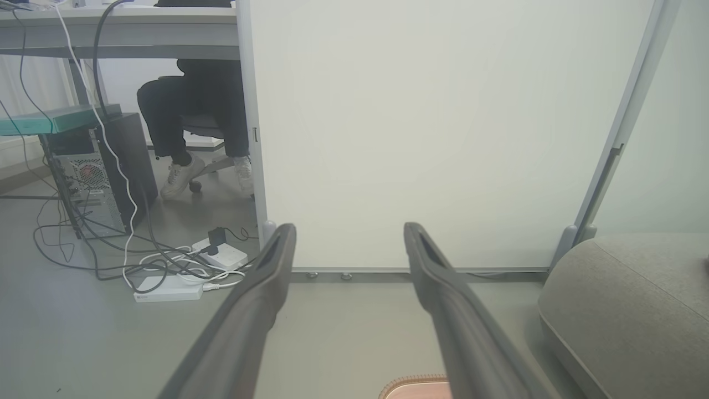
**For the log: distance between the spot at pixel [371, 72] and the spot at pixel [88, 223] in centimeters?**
128.6 cm.

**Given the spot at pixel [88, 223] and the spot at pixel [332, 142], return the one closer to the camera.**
The spot at pixel [332, 142].

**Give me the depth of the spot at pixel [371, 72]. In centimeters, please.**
63.4 cm.

